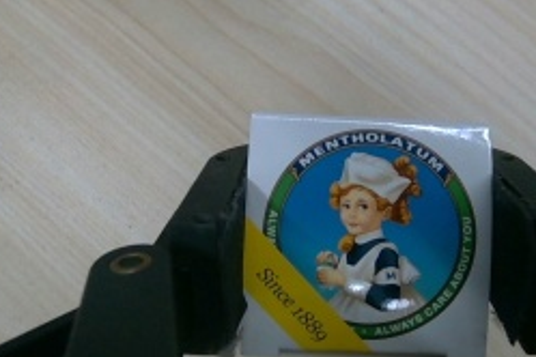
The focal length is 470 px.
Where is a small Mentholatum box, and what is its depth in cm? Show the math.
Position in the image: (369, 209)
Endpoints: (247, 233), (490, 244)
Span in pixels = √((490 - 247)² + (244 - 233)²) = 243 px
Actual span ≈ 4.4 cm
Distance from the camera = focal length × actual span / span in pixels = 470 × 4.4 / 243 = 8.5 cm
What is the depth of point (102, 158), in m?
0.181
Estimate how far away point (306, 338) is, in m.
0.083
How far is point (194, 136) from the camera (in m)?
0.183
